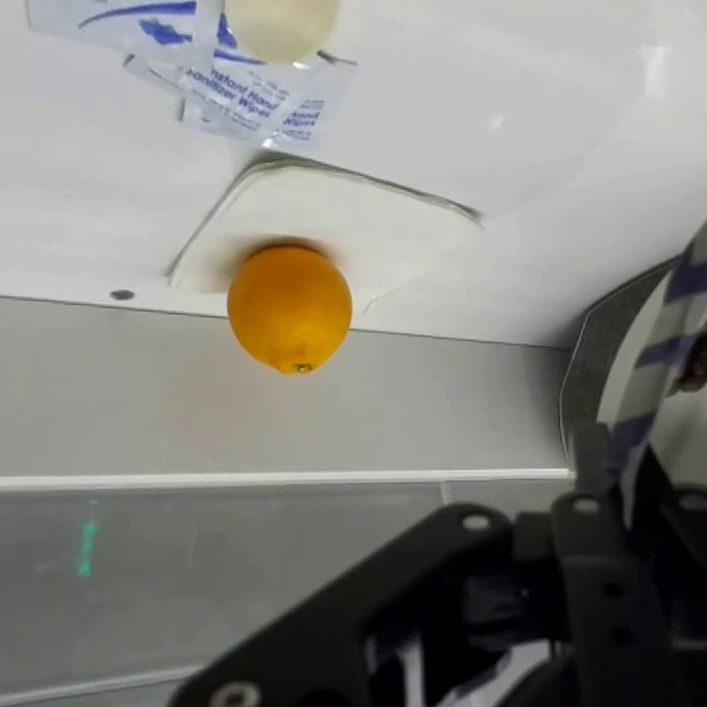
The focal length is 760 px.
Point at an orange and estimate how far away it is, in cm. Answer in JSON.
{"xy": [288, 298], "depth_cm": 37.8}
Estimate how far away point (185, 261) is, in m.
0.391
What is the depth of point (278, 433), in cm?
45.6
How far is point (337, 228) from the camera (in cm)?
38.8
